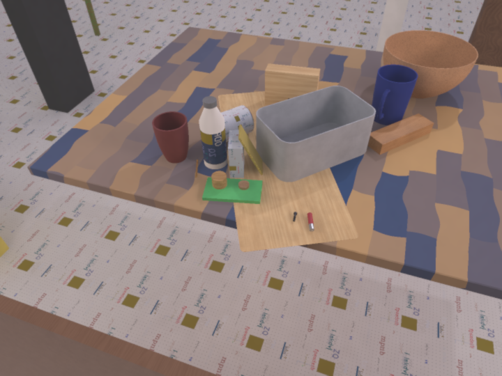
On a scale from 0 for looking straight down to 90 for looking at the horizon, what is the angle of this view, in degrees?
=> 46 deg
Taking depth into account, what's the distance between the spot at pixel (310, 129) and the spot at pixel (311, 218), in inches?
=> 13in
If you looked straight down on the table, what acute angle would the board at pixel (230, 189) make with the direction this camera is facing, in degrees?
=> 83 deg
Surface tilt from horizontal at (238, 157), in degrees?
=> 90 deg
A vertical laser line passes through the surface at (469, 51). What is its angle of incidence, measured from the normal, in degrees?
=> 86 deg
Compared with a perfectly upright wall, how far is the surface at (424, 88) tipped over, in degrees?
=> 28 deg
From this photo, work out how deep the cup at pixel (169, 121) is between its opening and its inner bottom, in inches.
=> 4in
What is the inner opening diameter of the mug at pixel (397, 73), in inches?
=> 4in
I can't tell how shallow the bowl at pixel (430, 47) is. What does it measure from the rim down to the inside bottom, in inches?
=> 5in
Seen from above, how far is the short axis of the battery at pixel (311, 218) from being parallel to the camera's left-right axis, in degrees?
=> 1 deg
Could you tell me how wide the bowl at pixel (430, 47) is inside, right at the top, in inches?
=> 9in
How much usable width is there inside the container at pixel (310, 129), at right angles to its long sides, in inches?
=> 6in
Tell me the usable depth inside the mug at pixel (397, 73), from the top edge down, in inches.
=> 5in
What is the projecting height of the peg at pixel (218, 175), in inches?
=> 1in
